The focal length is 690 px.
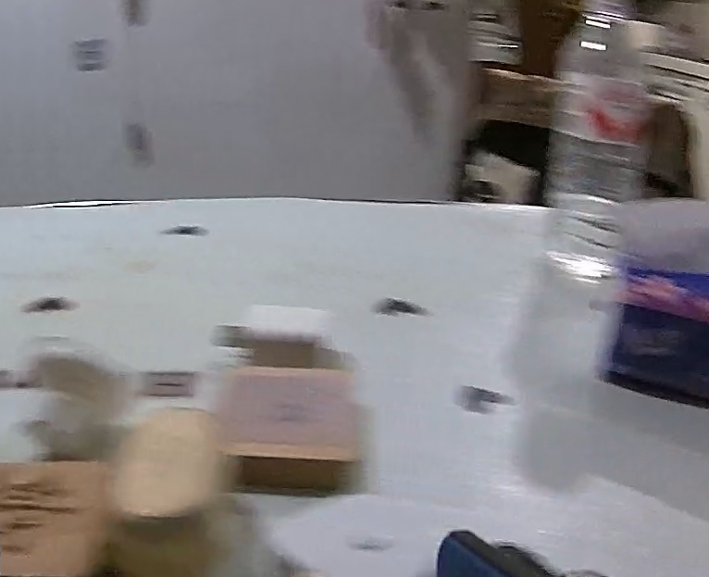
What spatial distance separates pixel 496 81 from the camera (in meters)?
1.114

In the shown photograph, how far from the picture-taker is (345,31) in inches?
44.43

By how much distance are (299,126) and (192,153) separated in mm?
193

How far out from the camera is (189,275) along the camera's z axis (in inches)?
18.63

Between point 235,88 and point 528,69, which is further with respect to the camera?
point 528,69

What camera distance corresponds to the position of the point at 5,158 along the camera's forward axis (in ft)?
3.740

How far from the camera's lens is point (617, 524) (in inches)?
10.06

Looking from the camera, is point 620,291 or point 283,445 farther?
point 620,291

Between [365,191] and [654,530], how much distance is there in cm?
102.3

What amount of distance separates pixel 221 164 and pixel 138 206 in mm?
579

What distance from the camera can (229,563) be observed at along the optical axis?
22.6 cm

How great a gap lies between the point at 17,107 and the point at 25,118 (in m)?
0.025

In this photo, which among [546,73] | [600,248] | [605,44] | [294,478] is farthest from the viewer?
[546,73]

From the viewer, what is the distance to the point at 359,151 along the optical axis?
3.964 ft

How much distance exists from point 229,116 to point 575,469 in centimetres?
100.4

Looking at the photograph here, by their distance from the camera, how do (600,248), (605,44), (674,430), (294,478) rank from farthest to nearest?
(600,248) > (605,44) > (674,430) > (294,478)

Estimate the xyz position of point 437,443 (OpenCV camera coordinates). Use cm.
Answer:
(3.8, 6.8, 30.4)

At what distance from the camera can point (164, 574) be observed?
19.5 centimetres

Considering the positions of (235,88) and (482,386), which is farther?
(235,88)

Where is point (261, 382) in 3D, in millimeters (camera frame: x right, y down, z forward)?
(-43, 43, 315)

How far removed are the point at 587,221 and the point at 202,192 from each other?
836 mm

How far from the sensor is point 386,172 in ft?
4.024

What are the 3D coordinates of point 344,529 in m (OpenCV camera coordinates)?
(-0.002, 0.082, 0.226)
